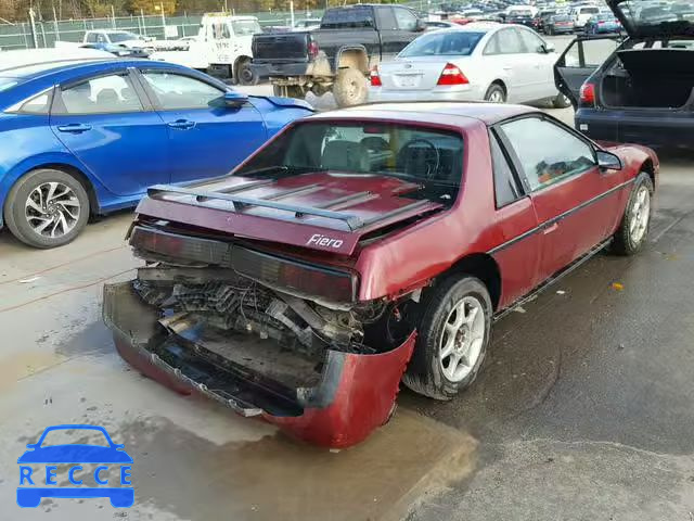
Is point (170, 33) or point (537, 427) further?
point (170, 33)

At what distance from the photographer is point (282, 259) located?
122 inches

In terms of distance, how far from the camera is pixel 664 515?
2.70 meters

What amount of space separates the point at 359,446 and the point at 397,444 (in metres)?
0.18

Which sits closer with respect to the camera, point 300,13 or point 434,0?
point 300,13

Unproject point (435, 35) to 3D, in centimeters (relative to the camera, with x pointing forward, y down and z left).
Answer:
(1195, -397, -156)

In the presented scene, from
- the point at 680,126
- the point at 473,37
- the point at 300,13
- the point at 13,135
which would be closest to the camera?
the point at 13,135

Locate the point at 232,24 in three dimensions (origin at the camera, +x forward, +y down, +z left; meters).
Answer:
(21.39, -7.45, 3.61)

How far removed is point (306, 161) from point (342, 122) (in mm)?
374

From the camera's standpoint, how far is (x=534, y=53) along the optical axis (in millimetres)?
12617

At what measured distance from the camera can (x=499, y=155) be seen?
3854 mm

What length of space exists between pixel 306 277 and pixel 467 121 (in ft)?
4.91

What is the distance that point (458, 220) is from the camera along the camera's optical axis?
3387mm

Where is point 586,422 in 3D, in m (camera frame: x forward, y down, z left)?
(3.36, 0.80, -1.19)

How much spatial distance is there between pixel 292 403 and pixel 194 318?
0.94 m

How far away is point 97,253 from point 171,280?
266cm

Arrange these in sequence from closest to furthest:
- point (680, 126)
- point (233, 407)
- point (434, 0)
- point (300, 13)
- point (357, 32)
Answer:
point (233, 407) → point (680, 126) → point (357, 32) → point (300, 13) → point (434, 0)

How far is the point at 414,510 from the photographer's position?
2.78 meters

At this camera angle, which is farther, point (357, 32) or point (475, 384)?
point (357, 32)

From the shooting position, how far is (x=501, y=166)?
383 cm

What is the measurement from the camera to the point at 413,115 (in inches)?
160

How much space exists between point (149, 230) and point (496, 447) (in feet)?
6.96

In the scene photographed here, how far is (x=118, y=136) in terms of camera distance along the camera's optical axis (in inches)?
255
